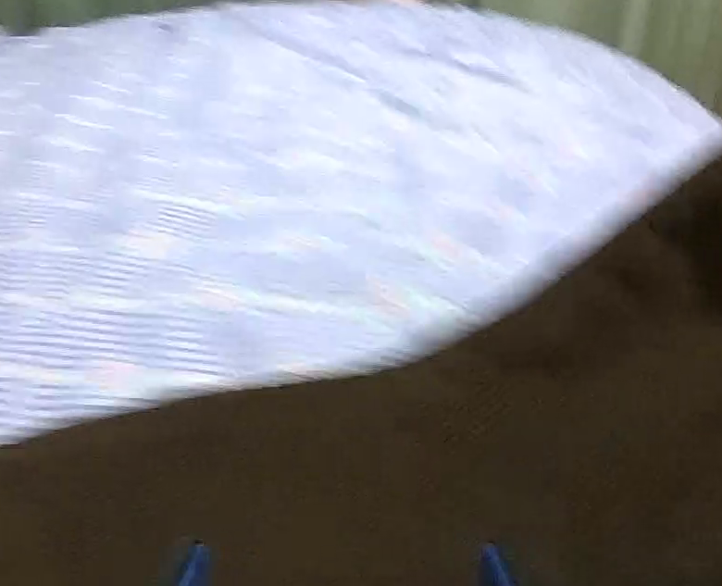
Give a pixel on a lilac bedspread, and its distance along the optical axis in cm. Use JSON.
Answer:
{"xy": [74, 221], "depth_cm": 33.4}

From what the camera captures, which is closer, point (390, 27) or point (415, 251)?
point (415, 251)

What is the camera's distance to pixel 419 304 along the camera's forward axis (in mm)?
294

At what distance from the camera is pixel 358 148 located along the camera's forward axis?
16.79 inches

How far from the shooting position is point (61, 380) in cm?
23.6

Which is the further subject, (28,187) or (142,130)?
(142,130)

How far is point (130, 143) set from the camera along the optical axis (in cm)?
41.8

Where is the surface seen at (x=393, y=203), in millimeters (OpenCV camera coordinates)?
(21, -59, 369)

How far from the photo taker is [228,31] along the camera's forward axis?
0.731 m

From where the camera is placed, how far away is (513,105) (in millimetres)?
565

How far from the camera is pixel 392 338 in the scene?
274 mm

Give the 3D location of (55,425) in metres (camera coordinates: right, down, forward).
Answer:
(-0.132, 0.052, 0.217)

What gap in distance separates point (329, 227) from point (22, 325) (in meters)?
0.183

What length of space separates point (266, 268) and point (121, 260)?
0.084 m

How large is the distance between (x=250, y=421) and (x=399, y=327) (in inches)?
3.94

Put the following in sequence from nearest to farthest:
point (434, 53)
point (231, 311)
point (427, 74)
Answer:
point (231, 311), point (427, 74), point (434, 53)

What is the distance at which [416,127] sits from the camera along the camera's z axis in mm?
472

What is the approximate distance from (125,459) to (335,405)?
0.081 meters
